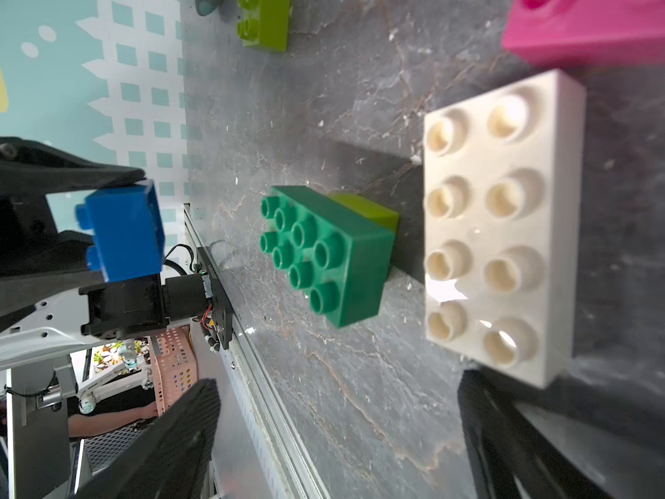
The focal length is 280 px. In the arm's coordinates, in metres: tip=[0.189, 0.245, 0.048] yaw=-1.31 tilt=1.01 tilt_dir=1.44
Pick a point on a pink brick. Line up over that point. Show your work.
Pink brick: pixel (562, 33)
Going straight down, the gripper lands at: (413, 363)
Gap right in the picture ~ 0.049 m
Gap up in the picture ~ 0.094 m
Picture right, in the arm's axes = (cos(yaw), sin(yaw)) = (cos(-1.31), sin(-1.31)) = (0.258, -0.966)
Picture up, in the arm's axes = (-sin(yaw), cos(yaw)) = (0.966, 0.258)
Move = gap right * picture right + gap up * picture up = 0.049 * (0.258, -0.966) + 0.094 * (0.966, 0.258) = (0.103, -0.023) m
Target = tip + move = (0.189, 0.245) + (0.103, -0.023) = (0.292, 0.222) m
Distance to move = sqrt(0.103**2 + (-0.023)**2) = 0.106 m
Lined up already (within 0.02 m)? 0.106 >= 0.02, so no
